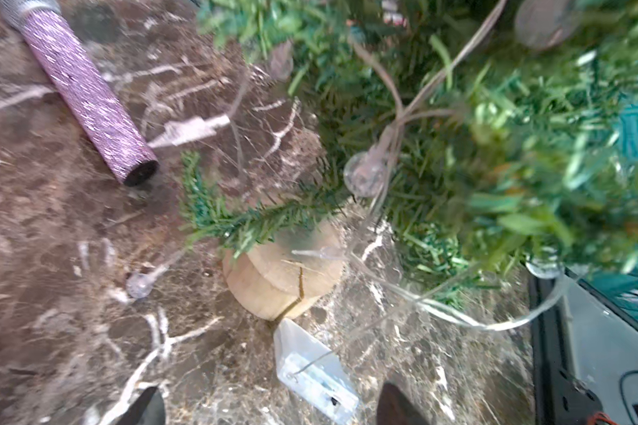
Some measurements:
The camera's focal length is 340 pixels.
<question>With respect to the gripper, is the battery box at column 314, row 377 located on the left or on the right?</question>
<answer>right</answer>
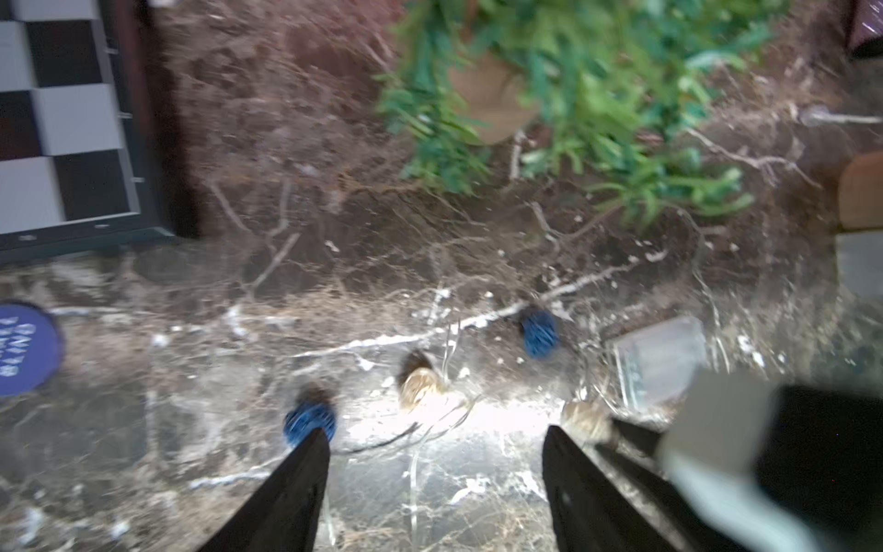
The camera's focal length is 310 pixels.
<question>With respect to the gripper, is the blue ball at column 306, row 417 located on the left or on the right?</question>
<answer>left</answer>
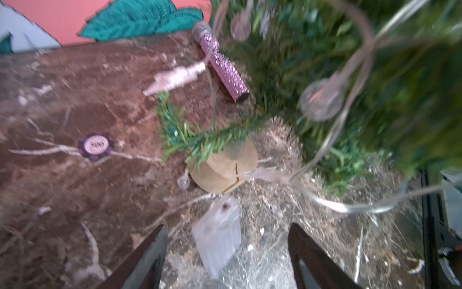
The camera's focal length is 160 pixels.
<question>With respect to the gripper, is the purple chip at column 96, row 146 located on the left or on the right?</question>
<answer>left</answer>
